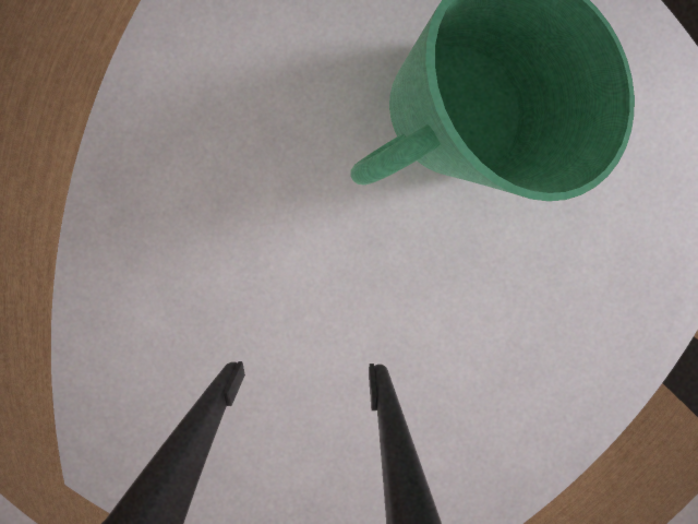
> From the camera, how far is the mug @ [512, 98], in centimetres?
Close to 19.6 cm.
> Say whether the spot at pixel [151, 13] sits closer to the lens than the spot at pixel [115, 433] does.
Yes
> hey which is further back, the spot at pixel [362, 368] or the spot at pixel [590, 128]
The spot at pixel [362, 368] is deeper.
> Say the depth of the spot at pixel [474, 52]. I need it in centimetres.
It's roughly 18.7 cm from the lens.
> Estimate how far from the lens the spot at pixel [616, 197] is. I need it in centimetres.
I'd estimate 21.7 cm.
> Judging from the image, how far is the spot at pixel [362, 368] from the mug @ [512, 98], in centimetres?
About 22.4 cm.
